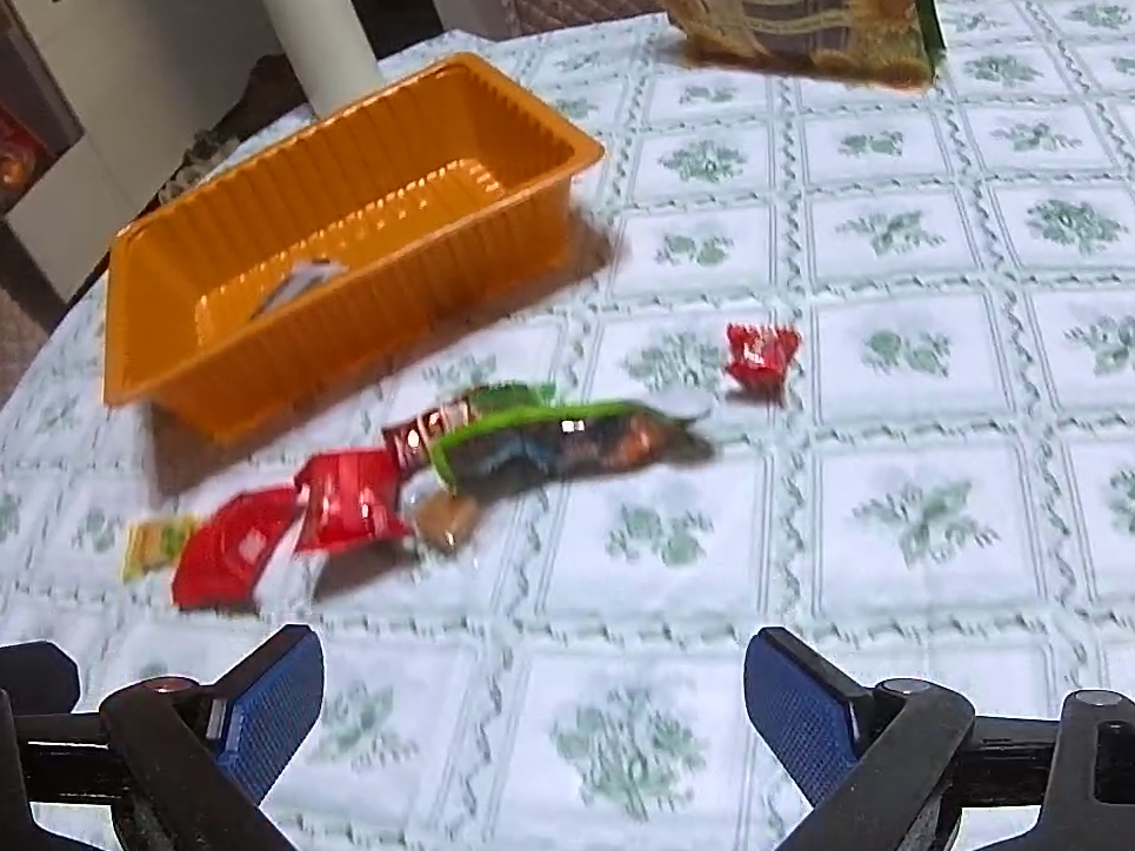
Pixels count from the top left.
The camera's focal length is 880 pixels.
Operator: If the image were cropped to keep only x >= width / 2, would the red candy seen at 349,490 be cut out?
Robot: Yes
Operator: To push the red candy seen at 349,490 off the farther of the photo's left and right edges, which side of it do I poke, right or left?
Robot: Left
